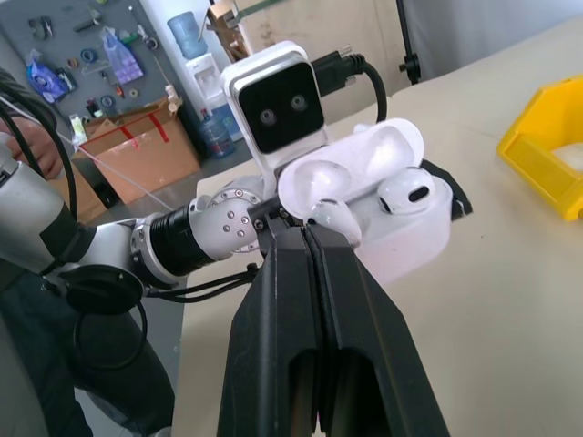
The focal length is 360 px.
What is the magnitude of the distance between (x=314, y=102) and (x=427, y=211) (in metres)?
0.099

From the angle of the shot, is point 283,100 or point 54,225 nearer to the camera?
point 283,100

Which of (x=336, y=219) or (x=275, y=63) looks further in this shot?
(x=275, y=63)

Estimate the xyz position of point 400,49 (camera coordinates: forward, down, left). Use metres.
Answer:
(0.945, -0.448, -0.303)

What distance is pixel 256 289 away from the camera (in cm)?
6.9

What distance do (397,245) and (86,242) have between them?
26.0cm

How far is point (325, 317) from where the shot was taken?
0.062 meters

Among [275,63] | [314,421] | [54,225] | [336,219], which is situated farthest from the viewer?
[54,225]

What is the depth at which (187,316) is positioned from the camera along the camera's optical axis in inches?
15.64

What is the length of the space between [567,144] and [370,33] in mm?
697

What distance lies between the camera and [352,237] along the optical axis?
0.119 metres

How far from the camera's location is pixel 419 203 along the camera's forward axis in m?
0.114

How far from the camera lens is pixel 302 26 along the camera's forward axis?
2.959ft

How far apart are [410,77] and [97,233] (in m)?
0.898

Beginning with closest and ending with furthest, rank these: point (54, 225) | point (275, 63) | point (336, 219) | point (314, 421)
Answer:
1. point (314, 421)
2. point (336, 219)
3. point (275, 63)
4. point (54, 225)

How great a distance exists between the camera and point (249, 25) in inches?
35.34

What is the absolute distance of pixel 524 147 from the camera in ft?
1.077

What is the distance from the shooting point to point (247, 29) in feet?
2.959

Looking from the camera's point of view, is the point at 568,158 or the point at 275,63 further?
the point at 568,158

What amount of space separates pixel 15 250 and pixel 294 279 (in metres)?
0.275

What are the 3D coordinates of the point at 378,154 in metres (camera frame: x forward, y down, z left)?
(0.127, -0.023, -0.033)

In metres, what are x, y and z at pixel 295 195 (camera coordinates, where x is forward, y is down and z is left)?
(0.126, -0.008, -0.003)

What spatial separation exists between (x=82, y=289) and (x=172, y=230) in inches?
3.30
